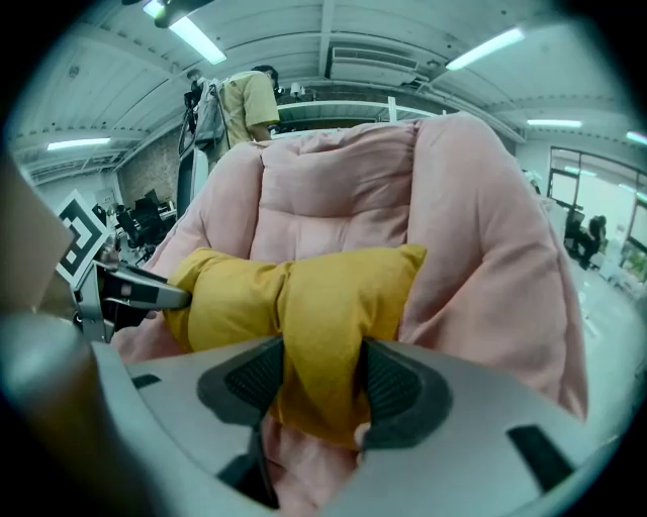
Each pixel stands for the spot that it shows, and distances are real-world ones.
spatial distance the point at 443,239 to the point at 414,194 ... 104 millimeters
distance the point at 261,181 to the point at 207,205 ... 146 millimeters
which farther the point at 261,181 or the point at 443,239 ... The point at 261,181
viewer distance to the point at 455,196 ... 145 millimeters
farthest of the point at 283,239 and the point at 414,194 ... The point at 283,239
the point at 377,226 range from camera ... 249 millimeters
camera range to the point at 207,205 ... 286 millimeters
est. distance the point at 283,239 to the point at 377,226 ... 193 millimeters
